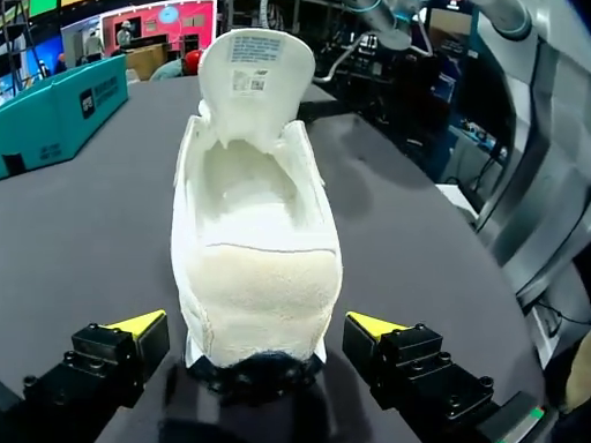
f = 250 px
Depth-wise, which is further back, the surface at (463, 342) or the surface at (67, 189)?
The surface at (67, 189).
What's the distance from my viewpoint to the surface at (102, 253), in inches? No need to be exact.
Approx. 7 in.
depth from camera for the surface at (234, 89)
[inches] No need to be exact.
Approx. 6 in.
